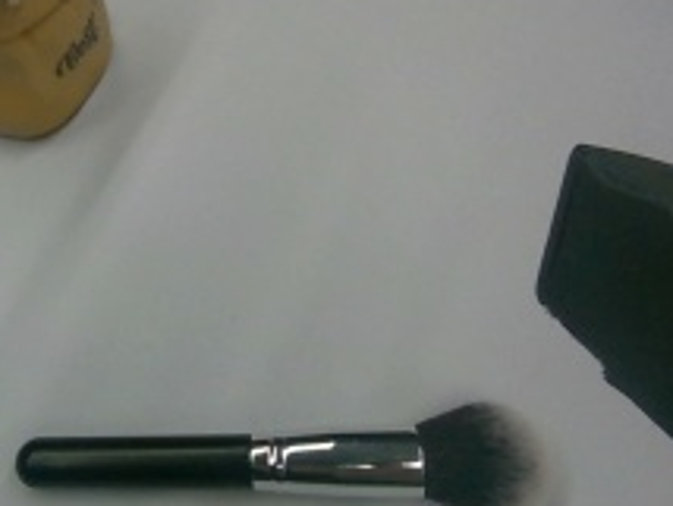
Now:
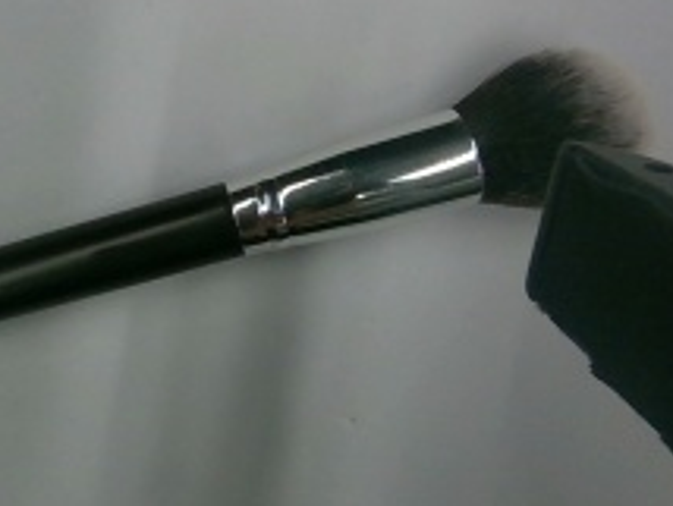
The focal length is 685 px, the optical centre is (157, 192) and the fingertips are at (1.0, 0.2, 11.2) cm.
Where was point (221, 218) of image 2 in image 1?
[241, 454]
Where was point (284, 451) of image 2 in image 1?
out of view
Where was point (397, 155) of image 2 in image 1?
[369, 445]
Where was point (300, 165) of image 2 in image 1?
[303, 434]
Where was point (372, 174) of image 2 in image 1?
[351, 453]
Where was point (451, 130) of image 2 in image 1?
[411, 438]
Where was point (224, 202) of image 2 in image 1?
[246, 445]
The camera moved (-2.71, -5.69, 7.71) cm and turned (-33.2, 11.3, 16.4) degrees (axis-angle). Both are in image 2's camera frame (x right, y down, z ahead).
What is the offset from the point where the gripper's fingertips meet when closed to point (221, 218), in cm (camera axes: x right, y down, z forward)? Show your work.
Match in image 1: (241, 454)
Lens distortion: small
Without the rotation = (241, 454) rotated by (33.2, -11.3, -16.4) degrees = (113, 33)
Shift in y = 33 - 218 = -185 px
Pixels from centre = 33 - 192 = -159 px
Depth = (focal length × move down - pixels from centre × move ahead) / shift = (685 × (-5.69) - (-159) × 7.71) / (-185) = (-3897.65 - (-1225.89)) / (-185) = -2671.76 / (-185) = 14.4 cm
Right of the camera = (x - centre x) × depth / focal length = (221 - 157) × 14.4 / 685 = 1.3 cm
Down from the camera = (y - centre y) × depth / focal length = (218 - 192) × 14.4 / 685 = 0.5 cm
Offset = (right, down, depth) - fingertips = (1.3, 0.5, 14.4) - (1.0, 0.2, 11.2) = (0.3, 0.3, 3.2) cm
Between the fingers? no
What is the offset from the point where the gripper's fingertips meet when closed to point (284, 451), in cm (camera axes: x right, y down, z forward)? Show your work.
Match in image 1: out of view, so can't triangulate
Depth ≈ 16.1 cm
Right of the camera = (x - centre x) × depth / focal length = (284 - 157) × 16.1 / 685 = 3.0 cm
Down from the camera = (y - centre y) × depth / focal length = (451 - 192) × 16.1 / 685 = 6.1 cm
Offset = (right, down, depth) - fingertips = (3.0, 6.1, 16.1) - (1.0, 0.2, 11.2) = (2.0, 5.9, 4.9) cm
Between the fingers? no
